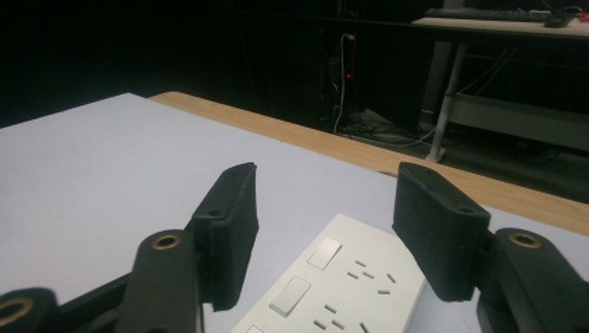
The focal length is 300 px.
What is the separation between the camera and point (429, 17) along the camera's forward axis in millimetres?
1226

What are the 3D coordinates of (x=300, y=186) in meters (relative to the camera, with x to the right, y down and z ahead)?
(0.008, 0.024, 0.350)

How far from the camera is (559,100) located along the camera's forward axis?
1560mm

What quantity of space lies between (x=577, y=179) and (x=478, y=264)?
208.1cm

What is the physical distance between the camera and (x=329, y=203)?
32.5 cm

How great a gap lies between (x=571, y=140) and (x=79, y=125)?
1.86 metres

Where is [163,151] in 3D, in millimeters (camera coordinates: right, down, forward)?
(-182, -20, 418)

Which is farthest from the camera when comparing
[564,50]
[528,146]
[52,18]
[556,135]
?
[528,146]

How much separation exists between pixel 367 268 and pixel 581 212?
29.8 centimetres

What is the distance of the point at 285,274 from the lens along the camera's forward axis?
0.707ft

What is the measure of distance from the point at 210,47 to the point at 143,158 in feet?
4.21

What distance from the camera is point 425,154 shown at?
5.945 feet

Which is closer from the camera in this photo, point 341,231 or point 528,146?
point 341,231

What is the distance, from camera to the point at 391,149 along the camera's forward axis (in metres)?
1.88

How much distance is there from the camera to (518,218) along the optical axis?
30.5cm

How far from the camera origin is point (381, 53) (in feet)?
6.29

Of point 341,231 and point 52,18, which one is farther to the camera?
point 52,18

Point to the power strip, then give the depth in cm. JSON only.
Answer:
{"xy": [334, 285], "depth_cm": 20.8}
